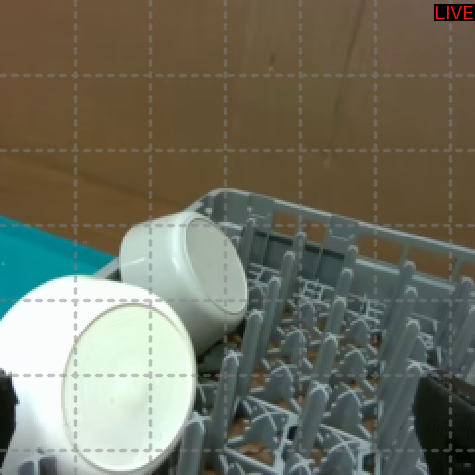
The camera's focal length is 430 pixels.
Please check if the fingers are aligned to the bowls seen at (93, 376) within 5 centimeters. no
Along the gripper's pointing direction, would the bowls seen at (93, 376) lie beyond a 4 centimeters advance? yes
